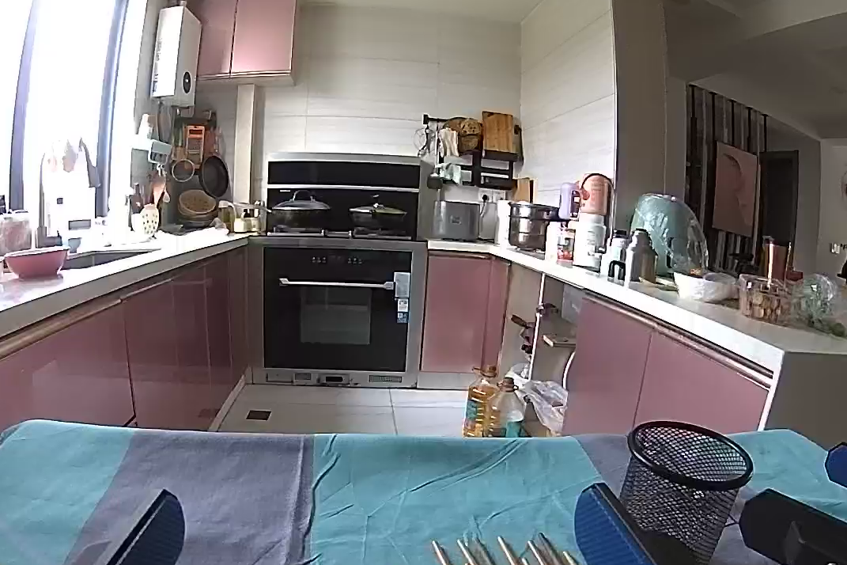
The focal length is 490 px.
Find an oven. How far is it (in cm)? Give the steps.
Pixel: (342, 309)
Endpoints: (251, 308), (422, 314)
Span in the image = √((422 - 251)² + (314 - 308)²) = 171 px
Actual span ≈ 87.3 cm
Distance = focal length · actual span / span in the image = 490 · 87.3 / 171 = 250.2 cm
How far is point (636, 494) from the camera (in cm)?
26.2
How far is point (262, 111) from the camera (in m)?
2.633
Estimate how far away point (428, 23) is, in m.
2.508
